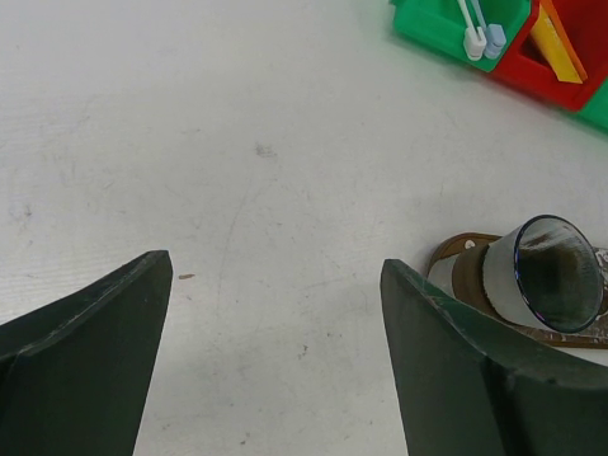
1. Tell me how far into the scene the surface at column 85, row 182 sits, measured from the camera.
37.8 cm
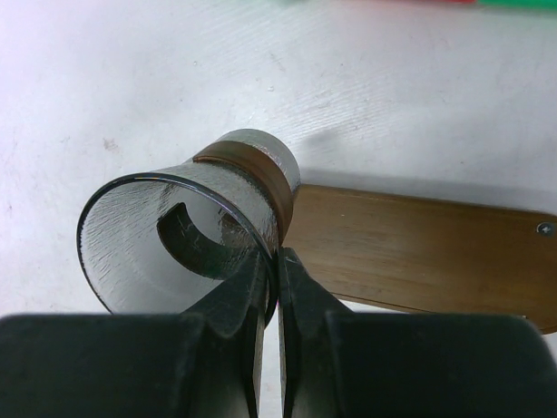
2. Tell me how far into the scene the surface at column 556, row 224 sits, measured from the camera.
26.1 cm
